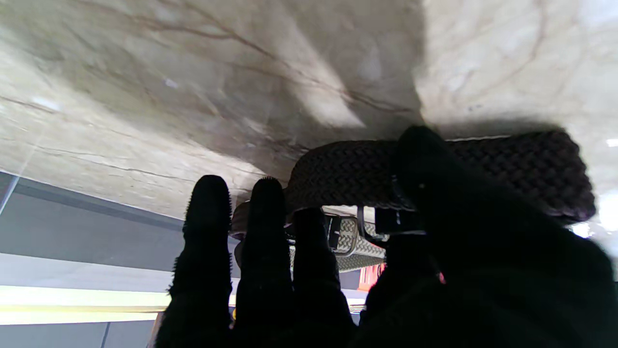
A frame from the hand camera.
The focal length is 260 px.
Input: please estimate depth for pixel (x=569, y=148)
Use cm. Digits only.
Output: 9
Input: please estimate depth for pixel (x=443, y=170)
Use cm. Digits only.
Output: 7
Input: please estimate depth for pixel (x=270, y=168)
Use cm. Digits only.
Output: 17
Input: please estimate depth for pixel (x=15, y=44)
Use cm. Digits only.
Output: 9
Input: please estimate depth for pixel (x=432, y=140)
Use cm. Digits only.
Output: 9
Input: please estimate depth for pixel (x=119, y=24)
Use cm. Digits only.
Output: 8
